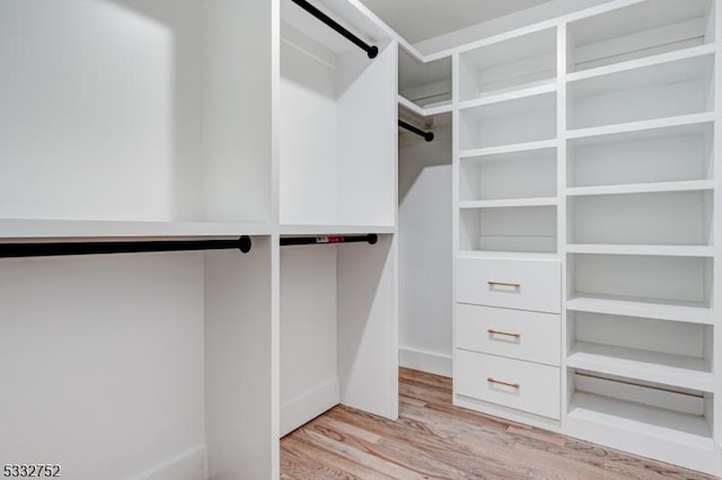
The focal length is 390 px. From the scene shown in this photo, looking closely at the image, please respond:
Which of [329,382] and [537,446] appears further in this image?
[329,382]

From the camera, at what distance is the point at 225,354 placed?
142 cm

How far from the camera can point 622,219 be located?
79.9 inches

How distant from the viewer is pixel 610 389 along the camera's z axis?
6.75 feet

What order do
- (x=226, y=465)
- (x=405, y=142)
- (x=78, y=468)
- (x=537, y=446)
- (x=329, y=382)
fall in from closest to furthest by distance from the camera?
(x=78, y=468) < (x=226, y=465) < (x=537, y=446) < (x=329, y=382) < (x=405, y=142)

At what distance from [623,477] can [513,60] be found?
6.95 ft

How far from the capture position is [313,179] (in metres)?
1.98

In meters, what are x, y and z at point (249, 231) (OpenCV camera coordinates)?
(-0.35, -0.03, 1.21)

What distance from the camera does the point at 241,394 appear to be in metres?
1.35

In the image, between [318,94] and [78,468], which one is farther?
[318,94]

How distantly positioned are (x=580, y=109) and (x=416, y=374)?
6.23ft

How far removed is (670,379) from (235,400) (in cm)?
176

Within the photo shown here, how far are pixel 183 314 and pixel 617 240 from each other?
2.11 m

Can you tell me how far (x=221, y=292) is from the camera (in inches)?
56.0

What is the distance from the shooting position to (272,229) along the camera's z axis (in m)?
1.26

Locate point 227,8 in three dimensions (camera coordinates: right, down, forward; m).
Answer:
(-0.48, -0.83, 1.39)

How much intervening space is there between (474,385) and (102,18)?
219cm

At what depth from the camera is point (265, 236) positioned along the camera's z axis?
127 centimetres

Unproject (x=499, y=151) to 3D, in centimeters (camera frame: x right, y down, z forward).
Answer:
(72, -46, 204)

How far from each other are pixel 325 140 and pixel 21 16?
1.24m

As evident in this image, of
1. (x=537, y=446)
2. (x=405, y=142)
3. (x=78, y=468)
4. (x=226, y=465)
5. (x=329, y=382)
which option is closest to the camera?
(x=78, y=468)

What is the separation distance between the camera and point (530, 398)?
1901mm

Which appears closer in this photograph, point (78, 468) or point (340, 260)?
point (78, 468)
